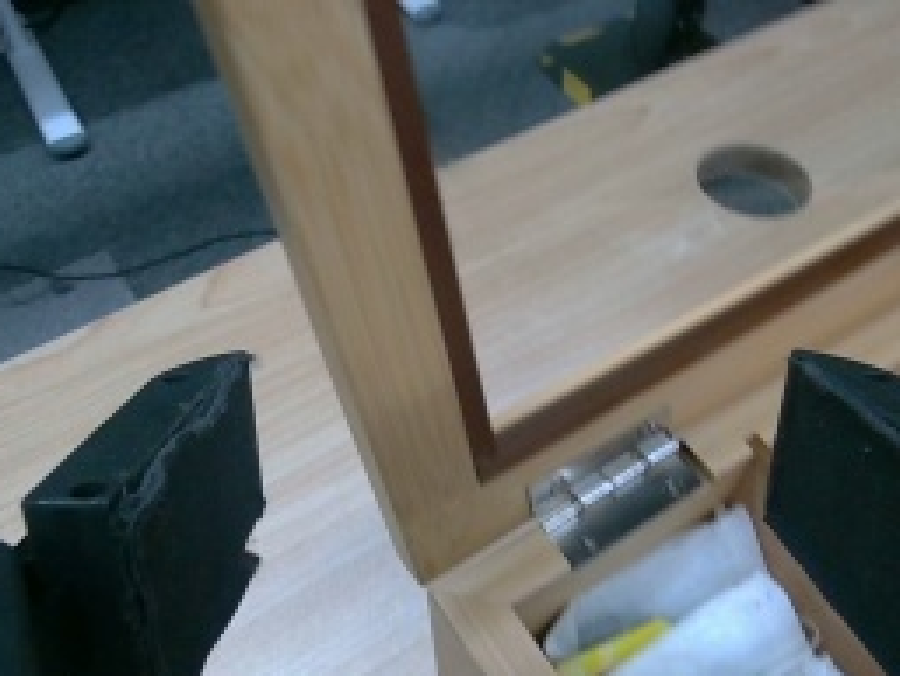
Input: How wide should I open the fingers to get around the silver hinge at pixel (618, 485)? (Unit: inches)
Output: Around 0.7in, I'd say.
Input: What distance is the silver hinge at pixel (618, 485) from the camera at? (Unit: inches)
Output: Around 6.5in.
